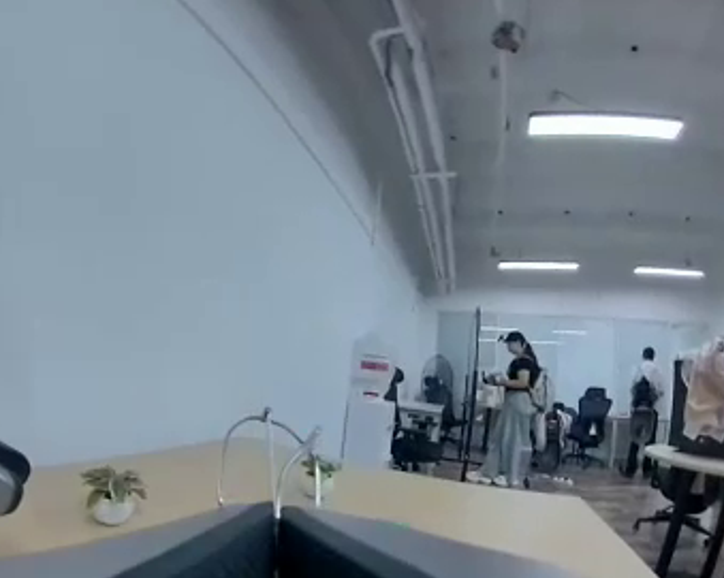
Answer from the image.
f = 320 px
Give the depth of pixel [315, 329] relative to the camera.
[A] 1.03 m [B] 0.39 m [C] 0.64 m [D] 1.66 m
[D]
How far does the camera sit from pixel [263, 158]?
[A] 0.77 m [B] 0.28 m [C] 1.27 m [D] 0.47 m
[C]
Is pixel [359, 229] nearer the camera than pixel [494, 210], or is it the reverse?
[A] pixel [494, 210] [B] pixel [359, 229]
[B]
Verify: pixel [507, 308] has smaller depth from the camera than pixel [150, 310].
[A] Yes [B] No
[B]
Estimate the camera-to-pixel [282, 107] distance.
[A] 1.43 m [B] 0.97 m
[A]
